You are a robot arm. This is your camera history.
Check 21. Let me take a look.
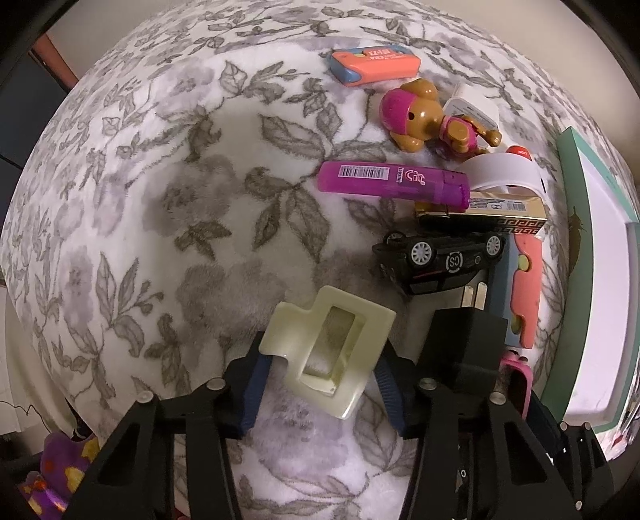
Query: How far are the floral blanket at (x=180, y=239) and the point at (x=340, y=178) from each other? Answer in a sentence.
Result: From the floral blanket at (x=180, y=239) to the point at (x=340, y=178) it is 100 millimetres.
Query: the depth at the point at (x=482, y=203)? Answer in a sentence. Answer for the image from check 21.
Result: The point at (x=482, y=203) appears at a camera distance of 102 millimetres.
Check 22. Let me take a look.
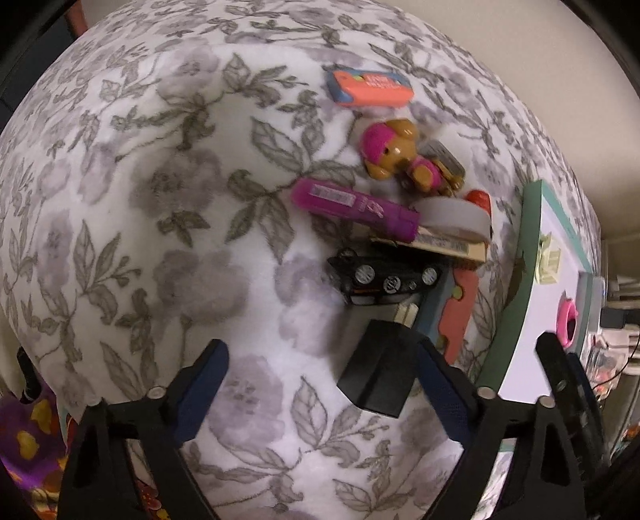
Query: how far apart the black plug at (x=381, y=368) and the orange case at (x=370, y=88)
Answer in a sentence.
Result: The segment joining the black plug at (x=381, y=368) and the orange case at (x=370, y=88) has a length of 201 millimetres.
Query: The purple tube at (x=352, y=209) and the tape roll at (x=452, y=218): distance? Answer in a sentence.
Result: A string stretched from the purple tube at (x=352, y=209) to the tape roll at (x=452, y=218) would measure 63 millimetres.
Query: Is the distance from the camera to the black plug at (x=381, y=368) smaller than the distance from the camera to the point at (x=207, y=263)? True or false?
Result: true
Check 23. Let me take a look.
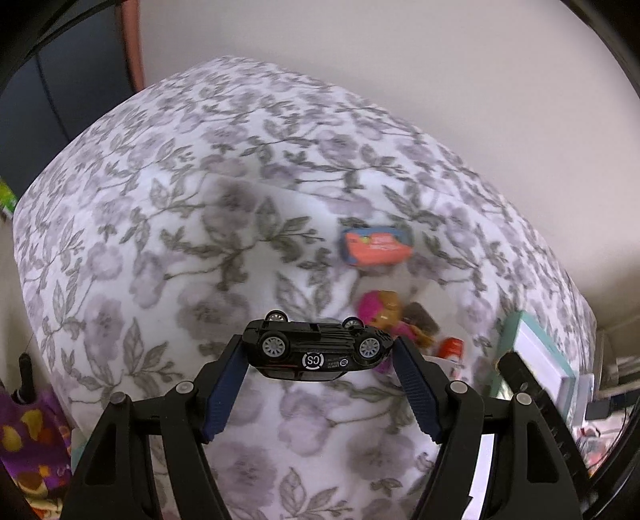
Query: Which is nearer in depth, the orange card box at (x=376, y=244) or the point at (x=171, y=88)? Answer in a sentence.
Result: Between the orange card box at (x=376, y=244) and the point at (x=171, y=88), the one more in the foreground is the orange card box at (x=376, y=244).
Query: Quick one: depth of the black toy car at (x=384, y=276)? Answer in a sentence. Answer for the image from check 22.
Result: The depth at the black toy car at (x=384, y=276) is 130 millimetres.
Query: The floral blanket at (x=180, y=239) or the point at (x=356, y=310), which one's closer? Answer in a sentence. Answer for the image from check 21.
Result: When the point at (x=356, y=310) and the floral blanket at (x=180, y=239) are compared by distance to the camera, the closer is the point at (x=356, y=310).
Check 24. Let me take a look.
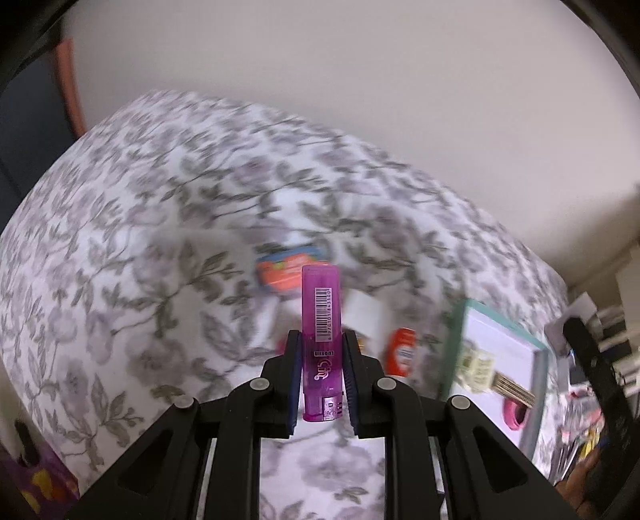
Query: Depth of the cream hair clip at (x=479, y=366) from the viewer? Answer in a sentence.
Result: The camera is separated from the cream hair clip at (x=479, y=366) by 234 millimetres.
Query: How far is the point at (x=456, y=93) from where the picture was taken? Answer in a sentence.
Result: The estimated depth of the point at (x=456, y=93) from the camera is 282 millimetres.
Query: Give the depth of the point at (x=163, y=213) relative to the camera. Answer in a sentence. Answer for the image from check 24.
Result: The distance between the lens and the point at (x=163, y=213) is 267 millimetres.
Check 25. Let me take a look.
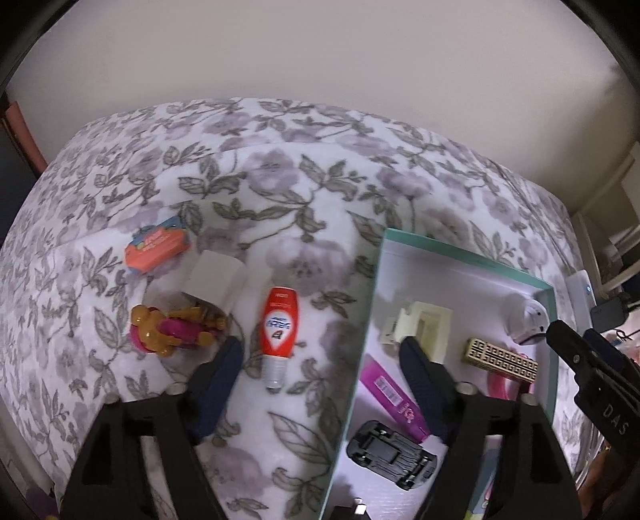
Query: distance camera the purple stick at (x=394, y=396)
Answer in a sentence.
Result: Relative to the camera, the purple stick at (x=394, y=396) sits at a depth of 161 millimetres.
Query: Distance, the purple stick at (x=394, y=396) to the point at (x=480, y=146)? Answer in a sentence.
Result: The distance separating the purple stick at (x=394, y=396) and the point at (x=480, y=146) is roughly 421 millimetres.
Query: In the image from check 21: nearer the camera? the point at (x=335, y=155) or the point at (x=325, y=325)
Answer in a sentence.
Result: Looking at the point at (x=335, y=155) and the point at (x=325, y=325), what sits nearer the lens is the point at (x=325, y=325).
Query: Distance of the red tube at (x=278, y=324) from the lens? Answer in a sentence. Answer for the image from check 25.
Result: The distance between the lens and the red tube at (x=278, y=324) is 174 millimetres.
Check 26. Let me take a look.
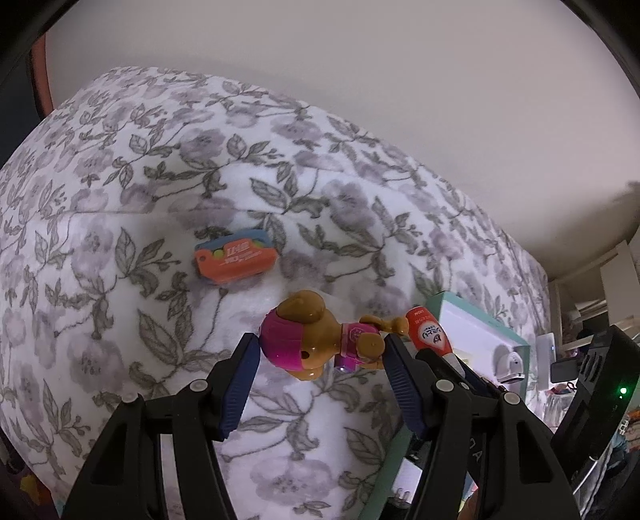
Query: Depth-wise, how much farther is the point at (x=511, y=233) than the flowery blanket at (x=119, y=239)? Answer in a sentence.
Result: Depth-wise, the point at (x=511, y=233) exceeds the flowery blanket at (x=119, y=239) by 237 millimetres.
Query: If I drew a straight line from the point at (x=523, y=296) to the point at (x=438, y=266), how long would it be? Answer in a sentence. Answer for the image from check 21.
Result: Measured in 3D, the distance from the point at (x=523, y=296) to the point at (x=438, y=266) is 67 millimetres.
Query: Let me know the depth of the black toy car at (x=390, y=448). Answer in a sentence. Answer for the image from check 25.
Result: Measured from the camera, the black toy car at (x=390, y=448) is 132 millimetres away.
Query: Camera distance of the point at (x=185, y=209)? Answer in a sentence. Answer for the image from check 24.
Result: The point at (x=185, y=209) has a depth from the camera of 277 millimetres.
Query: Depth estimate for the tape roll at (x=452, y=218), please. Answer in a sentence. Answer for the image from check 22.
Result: The z-distance from the camera to the tape roll at (x=452, y=218) is 132 millimetres.
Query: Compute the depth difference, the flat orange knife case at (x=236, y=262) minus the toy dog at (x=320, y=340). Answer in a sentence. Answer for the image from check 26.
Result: How much farther the flat orange knife case at (x=236, y=262) is than the toy dog at (x=320, y=340) from the camera: 95 millimetres.
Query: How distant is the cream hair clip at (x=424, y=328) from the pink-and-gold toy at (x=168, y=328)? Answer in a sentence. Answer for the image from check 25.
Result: Between the pink-and-gold toy at (x=168, y=328) and the cream hair clip at (x=424, y=328), the distance is 189 millimetres.
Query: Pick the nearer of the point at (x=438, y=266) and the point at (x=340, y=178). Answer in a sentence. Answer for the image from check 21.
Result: Depth-wise, of the point at (x=438, y=266) and the point at (x=340, y=178), the nearer is the point at (x=438, y=266).
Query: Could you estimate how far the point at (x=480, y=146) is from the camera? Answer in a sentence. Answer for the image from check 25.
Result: From the look of it, the point at (x=480, y=146) is 321 millimetres from the camera.
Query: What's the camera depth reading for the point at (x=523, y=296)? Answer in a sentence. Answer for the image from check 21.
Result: Seen from the camera, the point at (x=523, y=296) lies at a depth of 104 millimetres.
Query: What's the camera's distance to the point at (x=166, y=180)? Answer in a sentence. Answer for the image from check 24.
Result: The camera sees the point at (x=166, y=180) at a depth of 291 millimetres.
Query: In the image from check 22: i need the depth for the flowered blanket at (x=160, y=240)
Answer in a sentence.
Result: The picture puts the flowered blanket at (x=160, y=240) at a depth of 135 millimetres.
